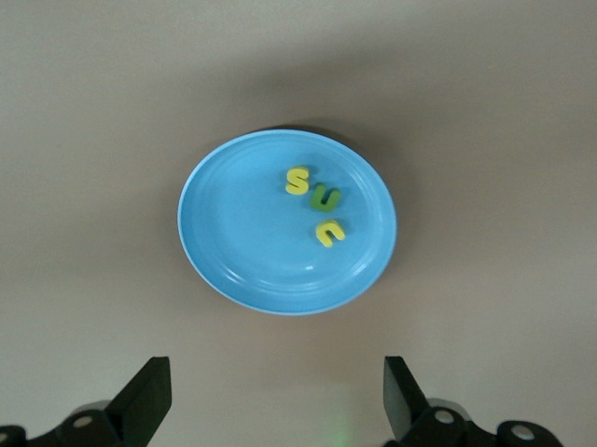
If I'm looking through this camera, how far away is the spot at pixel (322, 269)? 36.3 cm
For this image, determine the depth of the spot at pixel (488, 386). 46.7 cm
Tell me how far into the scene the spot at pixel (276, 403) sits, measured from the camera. 49.7 cm
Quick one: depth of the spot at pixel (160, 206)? 34.2 cm
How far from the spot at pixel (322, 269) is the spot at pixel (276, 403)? 24.8 cm
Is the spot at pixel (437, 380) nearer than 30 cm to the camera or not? no
